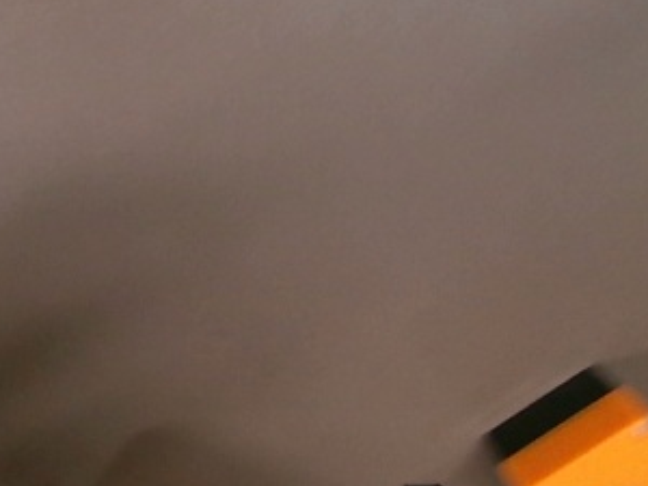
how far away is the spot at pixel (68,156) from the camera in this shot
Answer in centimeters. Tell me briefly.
The range from the camera to the spot at pixel (68,156) is 42.0 centimeters.
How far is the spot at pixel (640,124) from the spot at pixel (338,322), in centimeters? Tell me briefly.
Going straight from the spot at pixel (640,124) to the spot at pixel (338,322) covers 18.4 centimeters.
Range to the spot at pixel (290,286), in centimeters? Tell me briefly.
The spot at pixel (290,286) sits 44.8 centimeters from the camera.
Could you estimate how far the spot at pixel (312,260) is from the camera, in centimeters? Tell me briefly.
In this image, the depth of the spot at pixel (312,260) is roughly 44.5 centimeters.
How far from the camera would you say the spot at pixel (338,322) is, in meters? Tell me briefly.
In camera coordinates, the spot at pixel (338,322) has a depth of 0.455 meters.
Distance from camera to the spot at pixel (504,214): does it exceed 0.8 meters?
No.
